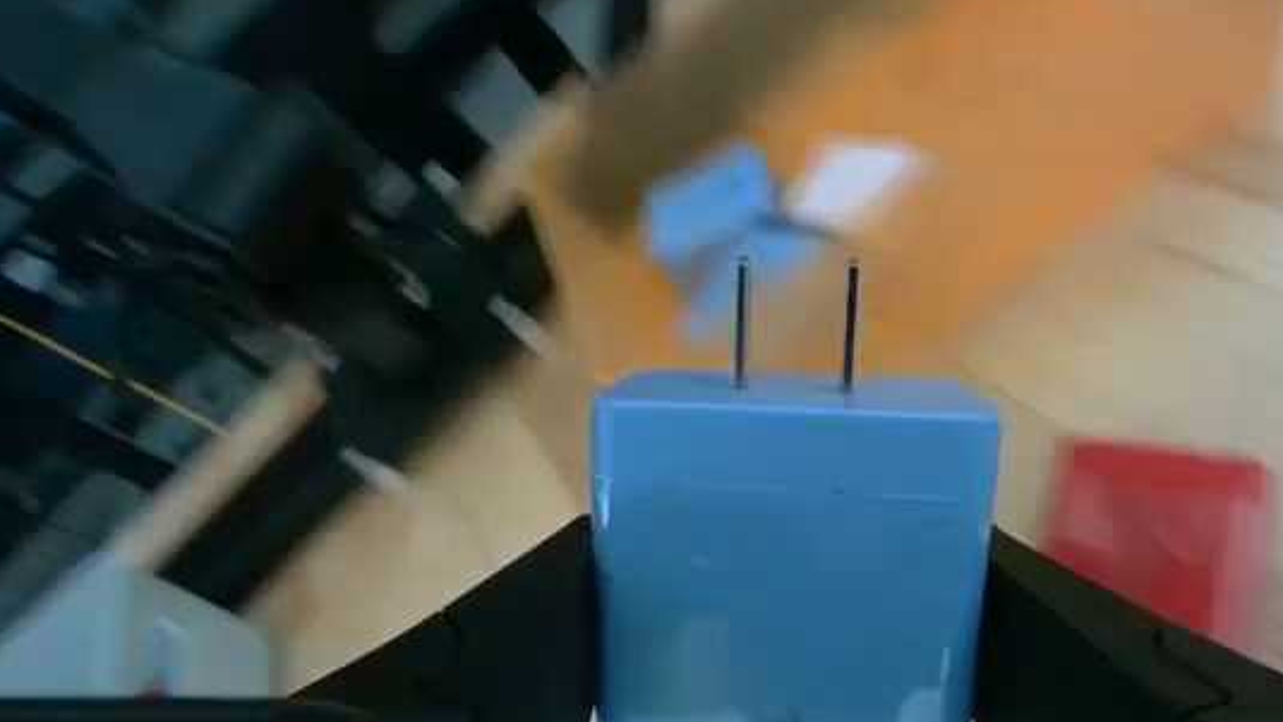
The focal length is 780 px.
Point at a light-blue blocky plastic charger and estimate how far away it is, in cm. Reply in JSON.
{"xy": [794, 488], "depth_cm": 8.4}
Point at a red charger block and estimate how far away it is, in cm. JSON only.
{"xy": [1161, 514], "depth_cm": 18.2}
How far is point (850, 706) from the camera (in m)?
0.087
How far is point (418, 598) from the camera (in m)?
0.349
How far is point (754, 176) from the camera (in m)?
0.331
